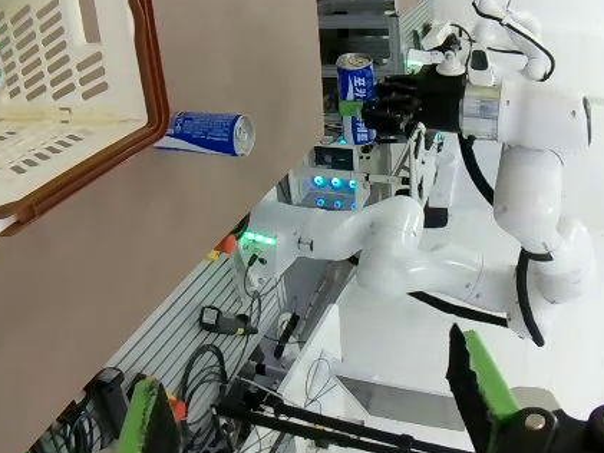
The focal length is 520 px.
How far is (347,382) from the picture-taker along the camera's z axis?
135.8 cm

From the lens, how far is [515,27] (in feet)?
7.82

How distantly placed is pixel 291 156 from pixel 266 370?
624 millimetres

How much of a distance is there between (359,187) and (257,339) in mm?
2033

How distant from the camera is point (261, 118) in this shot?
0.92 metres

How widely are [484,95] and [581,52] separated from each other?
4.08m

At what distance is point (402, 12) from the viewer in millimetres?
2436

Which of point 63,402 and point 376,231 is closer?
point 63,402

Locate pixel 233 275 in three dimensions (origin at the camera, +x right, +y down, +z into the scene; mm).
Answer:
(-159, 115, 1196)

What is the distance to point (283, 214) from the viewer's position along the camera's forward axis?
1.18 metres

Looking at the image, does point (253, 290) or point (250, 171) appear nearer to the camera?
point (250, 171)

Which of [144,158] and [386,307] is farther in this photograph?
[386,307]

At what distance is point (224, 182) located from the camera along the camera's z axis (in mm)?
840

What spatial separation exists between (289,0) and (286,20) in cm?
4.2

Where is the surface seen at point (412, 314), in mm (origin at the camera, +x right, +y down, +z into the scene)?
(884, 703, 4054)

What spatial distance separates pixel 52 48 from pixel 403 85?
0.49 meters

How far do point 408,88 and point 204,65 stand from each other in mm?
298

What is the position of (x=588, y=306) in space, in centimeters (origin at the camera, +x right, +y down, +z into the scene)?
(231.7, 64.0, 373.1)

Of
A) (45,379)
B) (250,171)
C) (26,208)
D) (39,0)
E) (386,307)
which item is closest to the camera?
(26,208)

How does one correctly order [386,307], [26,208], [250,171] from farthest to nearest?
[386,307] → [250,171] → [26,208]

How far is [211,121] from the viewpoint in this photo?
618 millimetres

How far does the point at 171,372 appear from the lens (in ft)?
3.36

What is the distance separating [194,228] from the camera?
2.570 ft
